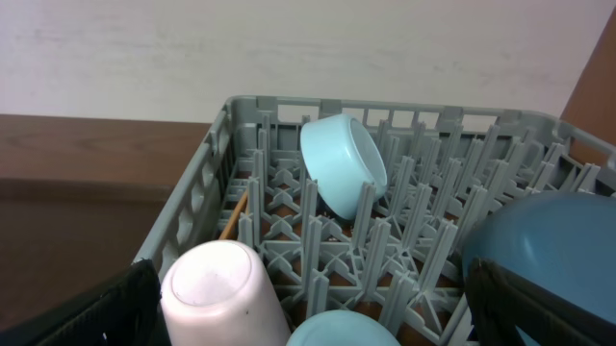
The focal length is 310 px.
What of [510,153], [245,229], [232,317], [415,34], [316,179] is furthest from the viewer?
[415,34]

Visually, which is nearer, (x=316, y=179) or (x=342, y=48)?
(x=316, y=179)

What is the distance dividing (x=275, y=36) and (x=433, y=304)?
0.468m

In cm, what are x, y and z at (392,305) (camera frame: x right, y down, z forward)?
(6.0, 9.3, 21.5)

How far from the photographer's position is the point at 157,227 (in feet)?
0.686

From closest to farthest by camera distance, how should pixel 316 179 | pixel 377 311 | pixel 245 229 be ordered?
pixel 245 229 < pixel 377 311 < pixel 316 179

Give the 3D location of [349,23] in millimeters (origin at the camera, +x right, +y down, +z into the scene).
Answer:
(76, -253, 530)

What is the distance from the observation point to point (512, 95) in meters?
0.599

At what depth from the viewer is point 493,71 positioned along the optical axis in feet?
1.889

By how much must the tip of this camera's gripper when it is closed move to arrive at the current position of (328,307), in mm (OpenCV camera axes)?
(20, 78, 164)

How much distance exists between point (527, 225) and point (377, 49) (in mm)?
414

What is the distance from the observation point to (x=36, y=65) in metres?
0.547

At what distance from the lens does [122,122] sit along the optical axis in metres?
0.588

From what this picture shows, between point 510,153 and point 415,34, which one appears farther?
point 415,34

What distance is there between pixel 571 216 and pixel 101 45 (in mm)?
676

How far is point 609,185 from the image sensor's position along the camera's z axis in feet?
1.216

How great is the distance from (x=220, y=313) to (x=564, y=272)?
0.212m

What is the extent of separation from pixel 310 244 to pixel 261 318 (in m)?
0.088

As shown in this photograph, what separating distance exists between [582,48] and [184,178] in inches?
28.11

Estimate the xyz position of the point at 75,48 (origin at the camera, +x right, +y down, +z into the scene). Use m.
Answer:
(-0.397, -0.213, 0.535)

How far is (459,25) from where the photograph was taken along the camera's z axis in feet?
1.763

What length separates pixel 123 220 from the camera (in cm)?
35.2

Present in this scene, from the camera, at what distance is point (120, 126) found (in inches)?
22.48

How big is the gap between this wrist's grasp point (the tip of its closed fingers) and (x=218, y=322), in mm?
83

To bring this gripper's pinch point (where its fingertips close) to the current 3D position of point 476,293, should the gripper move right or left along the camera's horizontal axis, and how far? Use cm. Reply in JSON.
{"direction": "right", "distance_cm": 4.6}

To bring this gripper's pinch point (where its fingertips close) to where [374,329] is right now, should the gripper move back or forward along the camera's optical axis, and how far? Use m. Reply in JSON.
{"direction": "forward", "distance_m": 0.050}

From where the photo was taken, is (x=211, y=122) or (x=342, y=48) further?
(x=211, y=122)
